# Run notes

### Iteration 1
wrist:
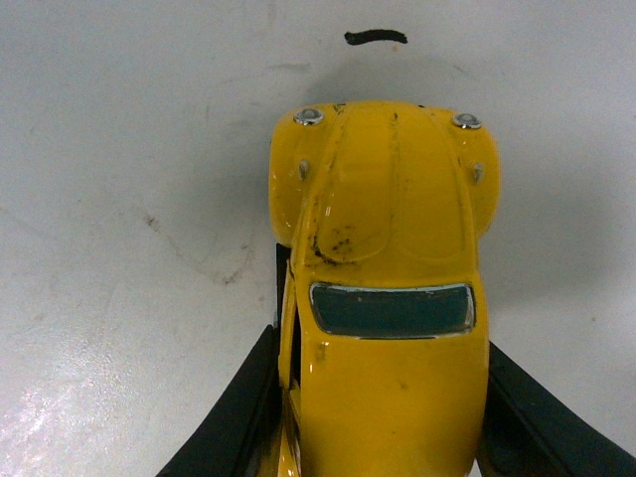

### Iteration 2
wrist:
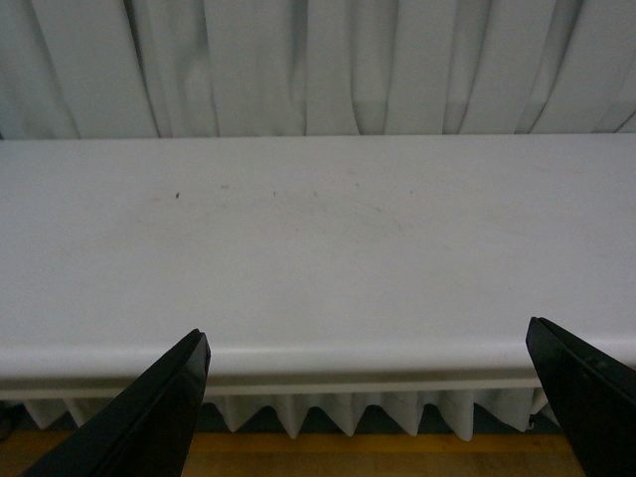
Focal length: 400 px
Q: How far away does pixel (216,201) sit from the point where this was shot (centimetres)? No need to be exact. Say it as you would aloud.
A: Fifty centimetres
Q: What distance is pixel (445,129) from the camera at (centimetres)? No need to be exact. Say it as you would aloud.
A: Sixty-five centimetres
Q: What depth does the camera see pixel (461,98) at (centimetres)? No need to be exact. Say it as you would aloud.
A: Sixty-one centimetres
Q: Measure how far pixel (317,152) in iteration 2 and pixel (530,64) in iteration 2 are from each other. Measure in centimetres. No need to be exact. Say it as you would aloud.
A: Thirty-four centimetres
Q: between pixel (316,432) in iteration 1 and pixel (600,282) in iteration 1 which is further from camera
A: Pixel (600,282) in iteration 1
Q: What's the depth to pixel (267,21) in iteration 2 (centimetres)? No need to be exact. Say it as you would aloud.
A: Fifty-three centimetres
